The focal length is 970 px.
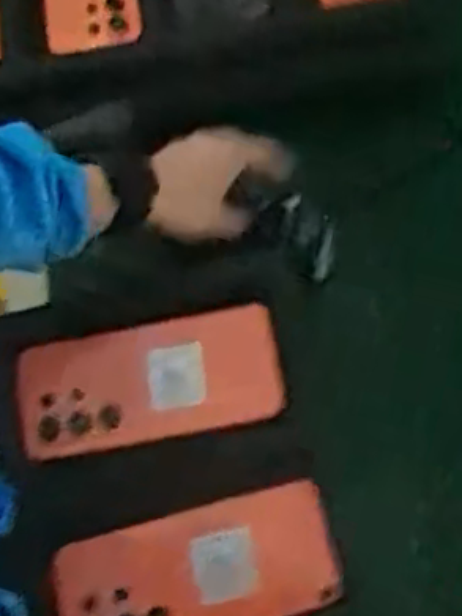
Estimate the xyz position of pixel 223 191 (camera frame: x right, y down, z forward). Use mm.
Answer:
(-6, -86, 709)

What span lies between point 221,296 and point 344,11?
31.6 cm

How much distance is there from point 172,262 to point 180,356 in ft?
0.22

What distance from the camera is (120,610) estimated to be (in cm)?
61.9

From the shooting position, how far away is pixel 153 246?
0.68 meters

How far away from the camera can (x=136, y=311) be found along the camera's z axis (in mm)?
681

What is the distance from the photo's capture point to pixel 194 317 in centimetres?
67.5

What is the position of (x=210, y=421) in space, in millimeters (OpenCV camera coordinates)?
(-13, 76, 658)

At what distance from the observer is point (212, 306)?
0.69 meters

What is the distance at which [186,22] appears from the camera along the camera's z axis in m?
0.85

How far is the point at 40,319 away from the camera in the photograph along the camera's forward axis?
2.213 ft

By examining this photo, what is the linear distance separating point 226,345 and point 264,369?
0.101 feet

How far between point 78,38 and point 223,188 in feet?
0.73

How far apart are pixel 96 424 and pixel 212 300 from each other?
0.12 metres

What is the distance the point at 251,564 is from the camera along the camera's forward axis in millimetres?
623

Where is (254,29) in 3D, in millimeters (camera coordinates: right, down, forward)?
(21, -247, 851)

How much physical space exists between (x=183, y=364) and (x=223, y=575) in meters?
0.14

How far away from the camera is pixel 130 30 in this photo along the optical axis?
2.689ft
